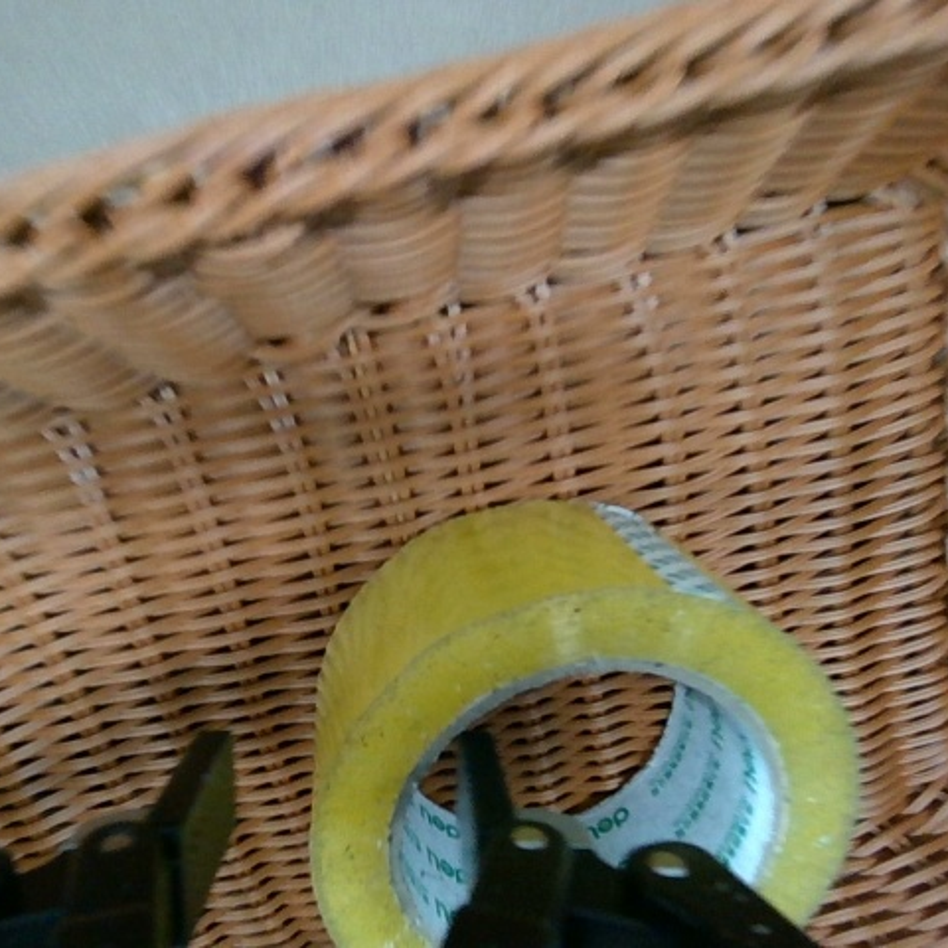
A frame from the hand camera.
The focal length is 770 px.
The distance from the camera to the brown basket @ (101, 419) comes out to 0.17 m.
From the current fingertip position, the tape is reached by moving 0.03 m to the right, 0.04 m up and 0.02 m back.
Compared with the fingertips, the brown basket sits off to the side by 0.05 m to the left.
